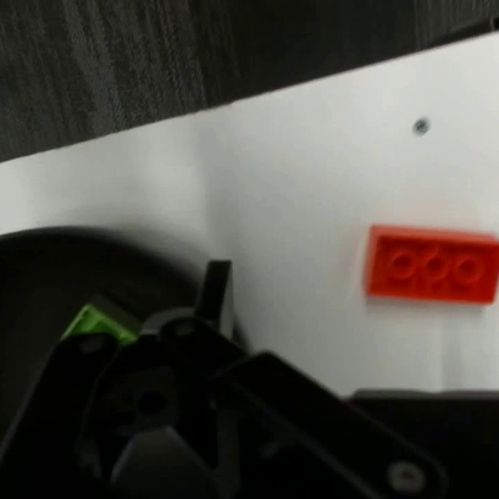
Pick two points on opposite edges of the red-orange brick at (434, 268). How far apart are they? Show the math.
True size ~ 3.7 cm
Edge pixels: (433, 301), (437, 229)
Size in pixels = sqrt((437 - 433)**2 + (301 - 229)**2) = 72 px
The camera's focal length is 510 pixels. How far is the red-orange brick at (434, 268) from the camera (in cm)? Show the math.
Distance = focal length * true size / size in pixels = 510 * 3.7 / 72 = 26.2 cm
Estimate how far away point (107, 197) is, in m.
0.27
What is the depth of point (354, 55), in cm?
97.1
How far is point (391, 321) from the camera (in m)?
0.29
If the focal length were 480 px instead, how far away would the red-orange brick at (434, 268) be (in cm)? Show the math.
Distance = focal length * true size / size in pixels = 480 * 3.7 / 72 = 24.7 cm
